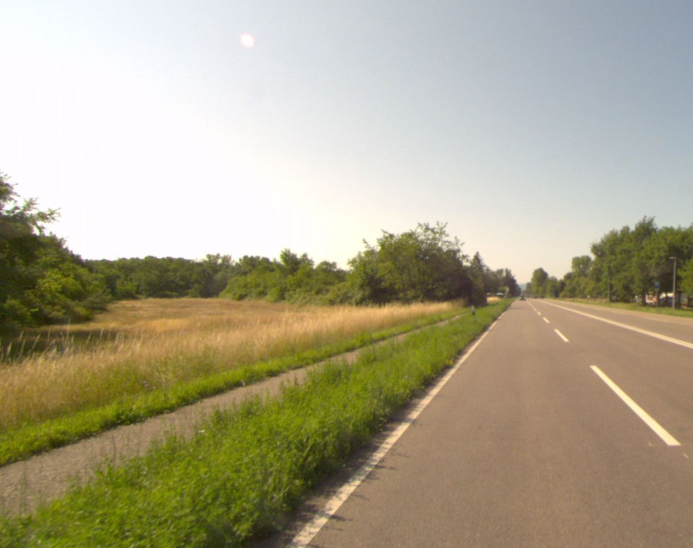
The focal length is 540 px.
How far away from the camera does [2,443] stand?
791cm

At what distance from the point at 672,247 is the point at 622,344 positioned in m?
51.4

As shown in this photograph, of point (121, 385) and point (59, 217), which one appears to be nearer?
point (121, 385)

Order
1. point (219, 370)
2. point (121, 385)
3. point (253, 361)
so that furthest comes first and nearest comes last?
1. point (253, 361)
2. point (219, 370)
3. point (121, 385)

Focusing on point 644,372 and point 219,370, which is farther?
point 219,370

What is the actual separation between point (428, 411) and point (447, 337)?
940cm

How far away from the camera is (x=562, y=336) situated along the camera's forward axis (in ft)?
60.6

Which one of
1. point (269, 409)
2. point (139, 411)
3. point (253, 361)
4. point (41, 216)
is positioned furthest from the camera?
point (41, 216)

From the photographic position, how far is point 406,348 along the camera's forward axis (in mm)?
15285

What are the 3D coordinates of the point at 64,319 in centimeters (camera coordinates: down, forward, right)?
(323, 4408, -1756)

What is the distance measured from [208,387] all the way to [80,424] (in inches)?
105

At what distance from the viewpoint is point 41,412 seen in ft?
29.3

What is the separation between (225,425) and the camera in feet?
23.0

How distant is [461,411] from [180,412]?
4495mm

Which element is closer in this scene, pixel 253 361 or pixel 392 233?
pixel 253 361

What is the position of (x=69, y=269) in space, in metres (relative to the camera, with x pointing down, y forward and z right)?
(-0.23, 77.82, -30.37)

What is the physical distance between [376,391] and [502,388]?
2822 mm

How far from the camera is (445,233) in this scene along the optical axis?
64.7 m

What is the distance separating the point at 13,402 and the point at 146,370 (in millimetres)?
2967

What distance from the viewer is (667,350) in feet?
41.1

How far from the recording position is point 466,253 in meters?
62.5

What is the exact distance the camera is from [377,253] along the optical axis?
74.9 metres

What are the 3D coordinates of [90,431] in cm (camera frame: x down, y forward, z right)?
(204, 815, -300)
